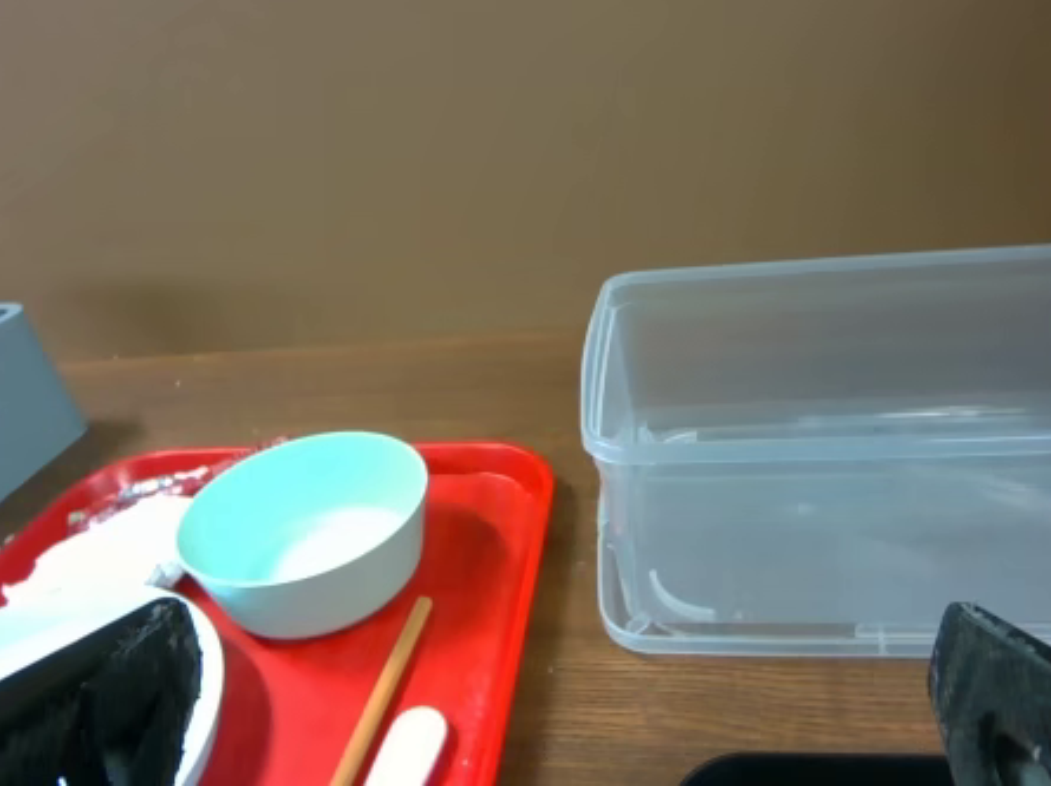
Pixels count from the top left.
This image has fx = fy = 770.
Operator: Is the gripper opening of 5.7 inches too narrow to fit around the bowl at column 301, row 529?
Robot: no
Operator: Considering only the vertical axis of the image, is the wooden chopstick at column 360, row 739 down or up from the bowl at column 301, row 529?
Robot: down
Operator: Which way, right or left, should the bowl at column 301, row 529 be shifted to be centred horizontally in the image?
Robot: right
